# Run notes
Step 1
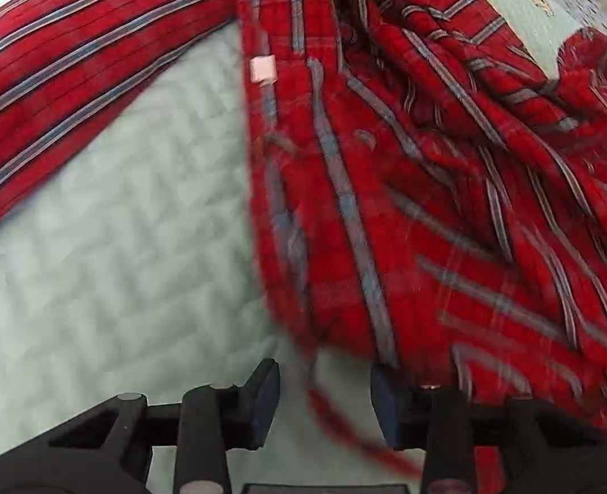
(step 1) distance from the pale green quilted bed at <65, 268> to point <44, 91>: 7.5 centimeters
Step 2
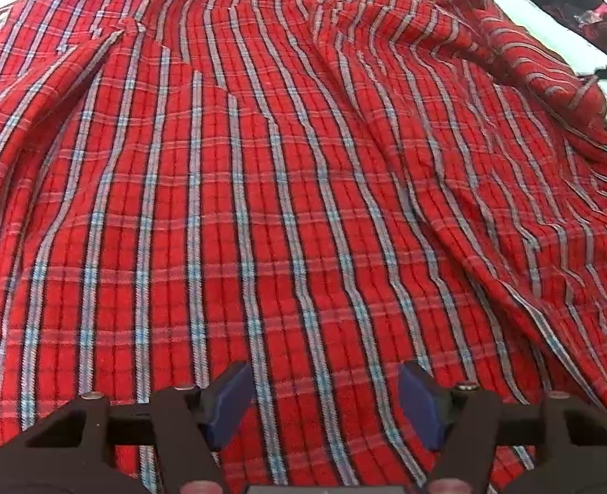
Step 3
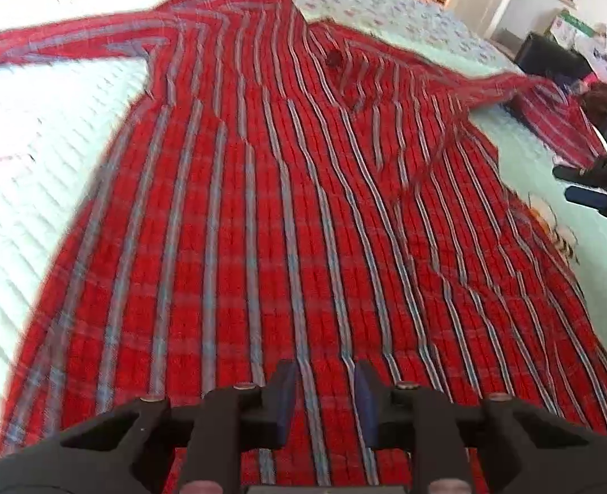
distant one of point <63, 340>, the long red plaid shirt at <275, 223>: the long red plaid shirt at <275, 223>
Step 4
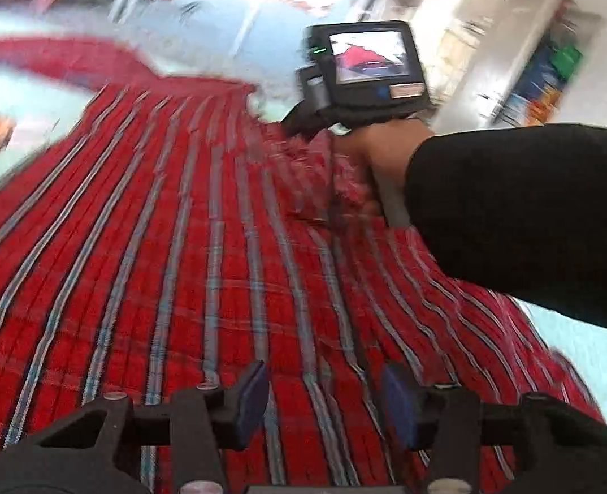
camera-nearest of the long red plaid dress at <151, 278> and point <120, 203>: the long red plaid dress at <151, 278>
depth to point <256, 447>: 15.6 centimeters
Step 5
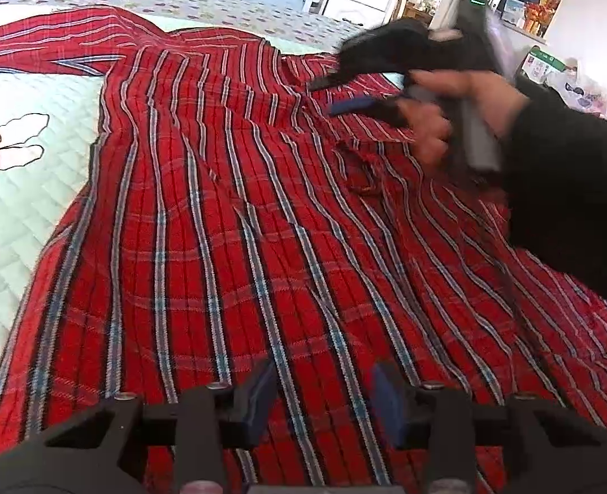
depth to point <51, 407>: 11.3 centimeters
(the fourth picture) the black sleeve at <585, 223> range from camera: 16.2 centimeters
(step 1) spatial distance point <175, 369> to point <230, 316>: 2.8 centimeters
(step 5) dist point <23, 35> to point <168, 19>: 33.8 centimeters
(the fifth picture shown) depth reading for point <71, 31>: 42.0 centimeters
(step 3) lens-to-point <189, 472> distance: 6.3 centimeters
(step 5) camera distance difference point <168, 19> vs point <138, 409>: 58.7 centimeters
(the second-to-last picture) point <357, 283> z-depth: 30.5 centimeters
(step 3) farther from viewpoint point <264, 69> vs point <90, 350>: point <264, 69>
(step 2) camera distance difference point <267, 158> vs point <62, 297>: 8.5 centimeters
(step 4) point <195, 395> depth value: 9.5 centimeters
